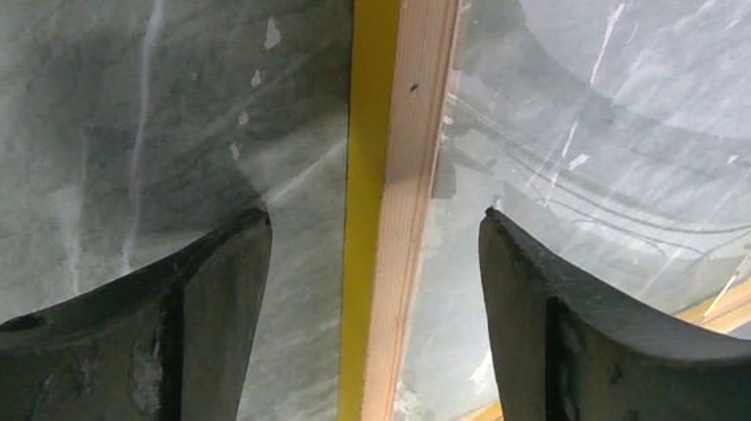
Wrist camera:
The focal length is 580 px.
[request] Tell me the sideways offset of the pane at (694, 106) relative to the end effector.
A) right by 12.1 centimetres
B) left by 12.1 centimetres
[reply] A)
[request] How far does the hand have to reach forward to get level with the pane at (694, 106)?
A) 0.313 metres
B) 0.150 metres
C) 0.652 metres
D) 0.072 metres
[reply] D)
